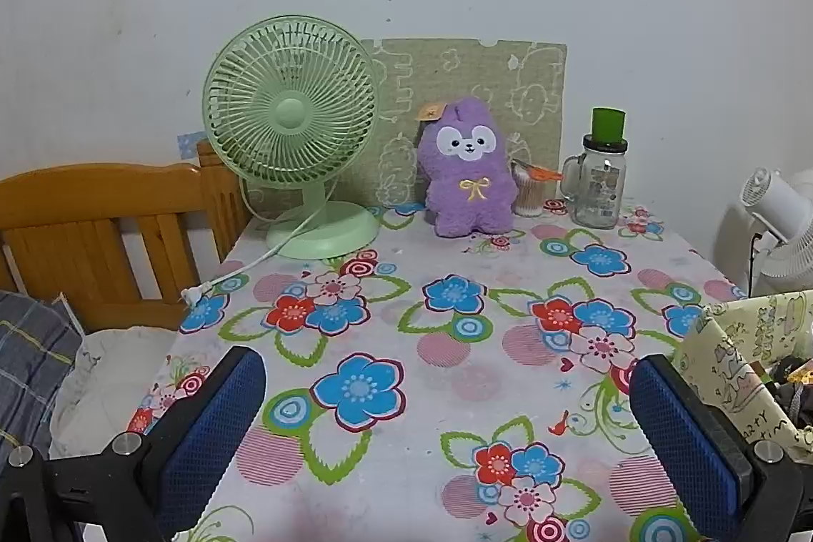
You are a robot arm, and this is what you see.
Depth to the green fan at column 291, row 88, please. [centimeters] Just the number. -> 45.8
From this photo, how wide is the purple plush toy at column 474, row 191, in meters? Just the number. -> 0.120
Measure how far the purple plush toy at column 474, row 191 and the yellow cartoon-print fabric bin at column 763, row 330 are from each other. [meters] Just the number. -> 0.428
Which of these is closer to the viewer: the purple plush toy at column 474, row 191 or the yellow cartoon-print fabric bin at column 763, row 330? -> yellow cartoon-print fabric bin
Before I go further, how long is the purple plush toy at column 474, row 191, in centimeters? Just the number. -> 20.4
